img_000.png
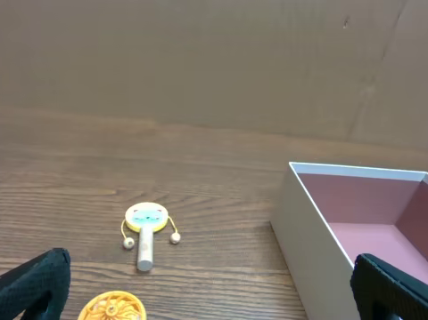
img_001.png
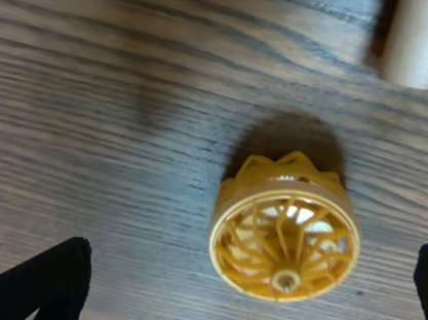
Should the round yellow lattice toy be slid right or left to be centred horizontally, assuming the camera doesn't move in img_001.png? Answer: Left.
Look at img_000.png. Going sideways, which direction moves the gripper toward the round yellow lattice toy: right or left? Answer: Left.
